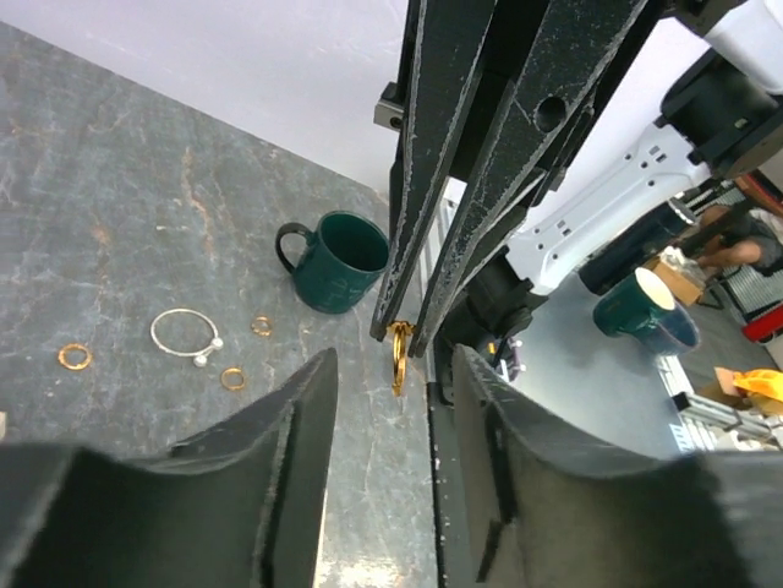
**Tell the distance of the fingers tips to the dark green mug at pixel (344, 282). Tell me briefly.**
Something like 0.358 metres.

